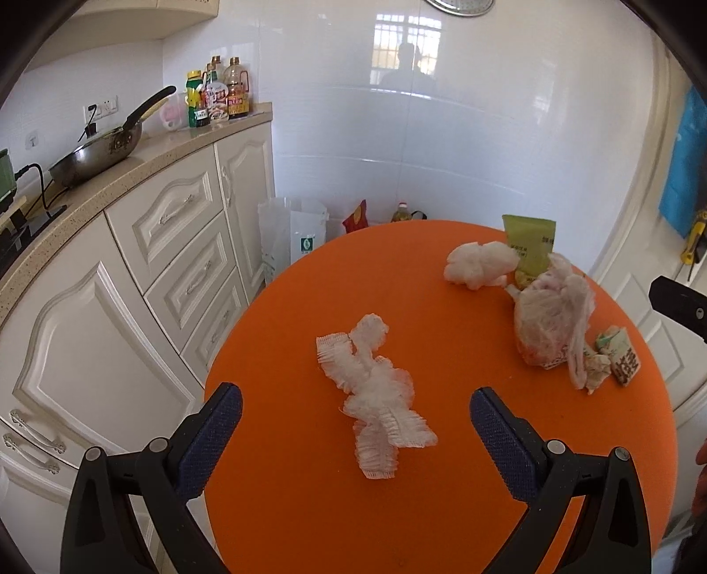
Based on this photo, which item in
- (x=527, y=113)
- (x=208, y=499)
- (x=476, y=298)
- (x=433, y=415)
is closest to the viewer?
(x=208, y=499)

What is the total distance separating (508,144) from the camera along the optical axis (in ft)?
2.715

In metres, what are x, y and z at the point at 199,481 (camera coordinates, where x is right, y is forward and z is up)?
(-0.047, 0.061, -0.057)

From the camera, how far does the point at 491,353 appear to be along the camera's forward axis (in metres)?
0.301

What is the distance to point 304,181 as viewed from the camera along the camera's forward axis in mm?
1179

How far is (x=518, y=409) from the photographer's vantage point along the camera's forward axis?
0.250 metres

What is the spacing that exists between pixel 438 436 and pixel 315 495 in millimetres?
131

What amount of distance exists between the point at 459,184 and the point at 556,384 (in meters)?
0.970

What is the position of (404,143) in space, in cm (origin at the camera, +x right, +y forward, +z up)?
(21.1, 95.2, 60.2)

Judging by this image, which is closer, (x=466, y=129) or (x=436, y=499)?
(x=436, y=499)

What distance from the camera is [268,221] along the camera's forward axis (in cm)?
103.8

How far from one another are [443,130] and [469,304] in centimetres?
85.1

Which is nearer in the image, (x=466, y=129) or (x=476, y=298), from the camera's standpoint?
(x=476, y=298)

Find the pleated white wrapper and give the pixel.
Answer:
(375, 398)

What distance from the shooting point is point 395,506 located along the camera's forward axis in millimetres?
192

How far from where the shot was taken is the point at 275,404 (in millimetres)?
255

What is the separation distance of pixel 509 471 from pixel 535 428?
246 millimetres

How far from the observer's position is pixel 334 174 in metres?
1.122
